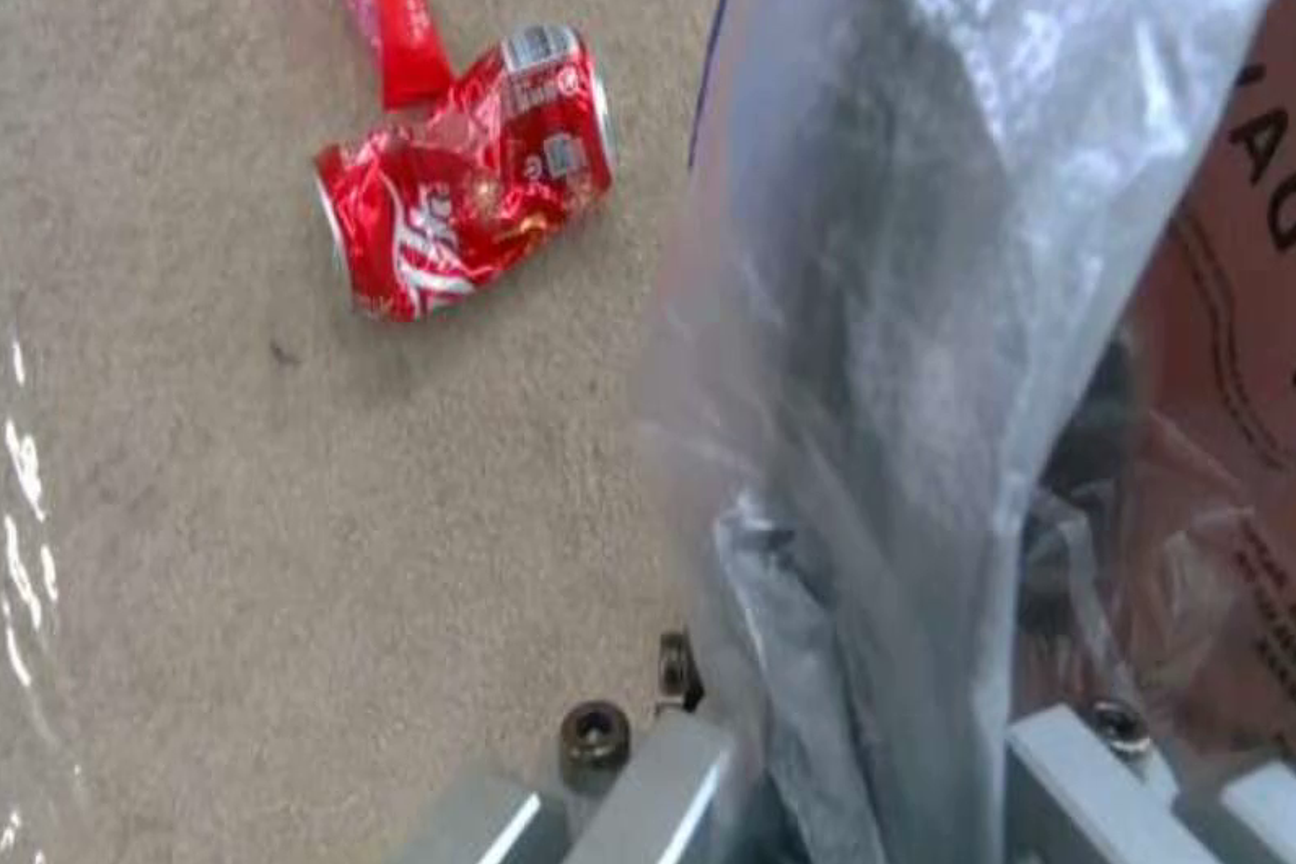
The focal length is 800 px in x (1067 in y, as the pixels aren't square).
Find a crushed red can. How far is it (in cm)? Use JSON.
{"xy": [445, 200], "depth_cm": 35.4}
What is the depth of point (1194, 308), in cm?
16.3
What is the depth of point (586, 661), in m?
0.391
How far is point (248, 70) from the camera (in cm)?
34.9
